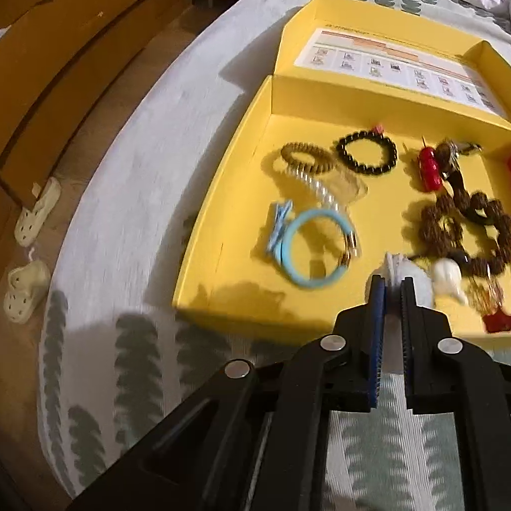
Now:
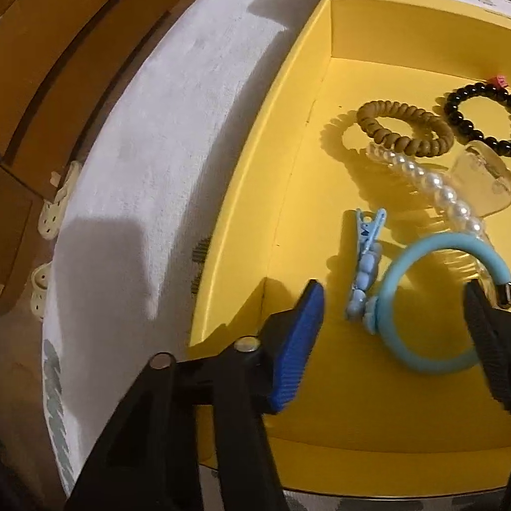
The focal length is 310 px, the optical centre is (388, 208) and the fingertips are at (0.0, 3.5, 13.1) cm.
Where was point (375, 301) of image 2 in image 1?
[280, 245]
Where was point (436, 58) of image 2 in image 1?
[337, 114]
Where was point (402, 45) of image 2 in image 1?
[315, 107]
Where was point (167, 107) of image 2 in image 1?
[165, 137]
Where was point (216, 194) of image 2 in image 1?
[199, 191]
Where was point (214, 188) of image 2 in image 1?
[199, 189]
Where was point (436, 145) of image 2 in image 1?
[327, 167]
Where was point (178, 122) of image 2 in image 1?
[173, 147]
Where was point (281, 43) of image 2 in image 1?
[240, 104]
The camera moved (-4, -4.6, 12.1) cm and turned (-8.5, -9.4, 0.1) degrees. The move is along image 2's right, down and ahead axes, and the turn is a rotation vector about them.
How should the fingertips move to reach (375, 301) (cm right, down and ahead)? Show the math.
In image 1: (280, 245)
Lens distortion: small
Corrected for the turn = (280, 245) rotated by (8.5, 9.4, -0.1) degrees = (335, 198)
Disparity in y = 198 - 301 = -103 px
Pixels from centre = 198 - 208 = -10 px
Depth = (focal length * move down - pixels from centre * move ahead) / disparity = (310 * (-4.6) - (-10) * 12.1) / (-103) = (-1426 - (-121)) / (-103) = -1305 / (-103) = 12.7 cm
Right of the camera = (x - centre x) * depth / focal length = (375 - 388) * 12.7 / 310 = -0.5 cm
Down from the camera = (y - centre y) * depth / focal length = (301 - 208) * 12.7 / 310 = 3.8 cm
Offset = (right, down, depth) - fingertips = (-0.5, 3.8, 12.7) - (0.0, 3.5, 13.1) = (-0.5, 0.3, -0.4) cm
Between the fingers? yes
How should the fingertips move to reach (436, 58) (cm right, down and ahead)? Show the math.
In image 1: (337, 114)
Lens distortion: too large to triangulate
Depth by eye ≈ 20.9 cm
Right of the camera ≈ 3.6 cm
Down from the camera ≈ -11.1 cm
Offset = (right, down, depth) - fingertips = (3.6, -11.1, 20.9) - (0.0, 3.5, 13.1) = (3.6, -14.6, 7.8) cm
Between the fingers? no
